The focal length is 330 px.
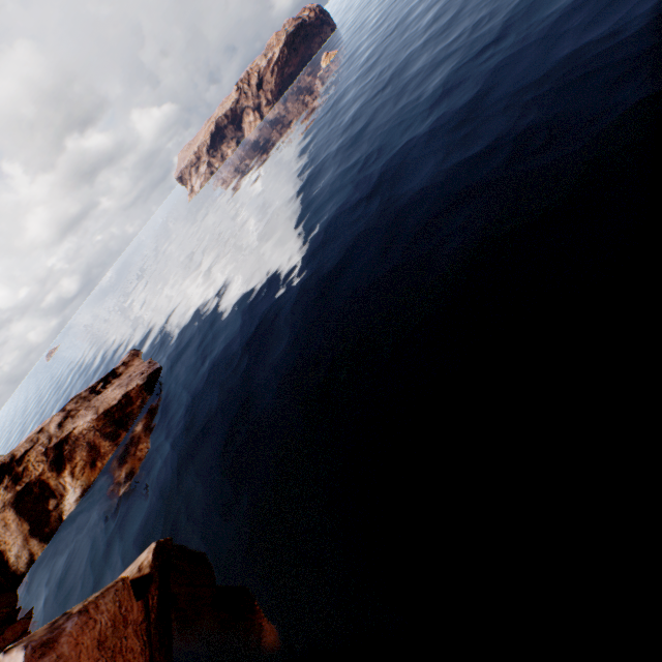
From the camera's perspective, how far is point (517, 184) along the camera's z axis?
2033 cm

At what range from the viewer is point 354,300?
25.4m

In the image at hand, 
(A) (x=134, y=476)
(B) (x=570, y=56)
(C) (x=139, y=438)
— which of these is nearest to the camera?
(B) (x=570, y=56)

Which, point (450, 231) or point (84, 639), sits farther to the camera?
point (450, 231)

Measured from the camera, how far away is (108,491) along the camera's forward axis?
1460 inches

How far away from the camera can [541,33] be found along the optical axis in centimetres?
2806

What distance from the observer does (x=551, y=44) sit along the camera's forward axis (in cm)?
2612

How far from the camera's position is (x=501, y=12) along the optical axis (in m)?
35.8

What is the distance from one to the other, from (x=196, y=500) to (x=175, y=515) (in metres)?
2.60

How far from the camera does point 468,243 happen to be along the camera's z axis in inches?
806

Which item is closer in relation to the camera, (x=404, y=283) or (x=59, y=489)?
(x=404, y=283)

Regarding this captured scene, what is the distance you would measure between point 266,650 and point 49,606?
31450 mm

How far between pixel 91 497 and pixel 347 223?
43.6m

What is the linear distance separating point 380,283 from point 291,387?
10.1 m

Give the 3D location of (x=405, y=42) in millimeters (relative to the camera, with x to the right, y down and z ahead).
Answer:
(12454, -47840, 54969)

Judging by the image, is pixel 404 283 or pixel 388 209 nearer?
pixel 404 283

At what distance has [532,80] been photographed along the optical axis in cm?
2533

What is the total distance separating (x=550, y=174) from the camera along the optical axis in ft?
62.4

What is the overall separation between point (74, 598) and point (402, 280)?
39.3 metres

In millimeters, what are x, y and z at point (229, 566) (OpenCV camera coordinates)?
(-5959, 13763, 19359)

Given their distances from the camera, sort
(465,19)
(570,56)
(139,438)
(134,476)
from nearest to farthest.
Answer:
(570,56)
(134,476)
(139,438)
(465,19)

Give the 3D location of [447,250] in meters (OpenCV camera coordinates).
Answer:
(7.53, -5.18, 21.41)

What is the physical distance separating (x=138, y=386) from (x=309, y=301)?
99.8 feet
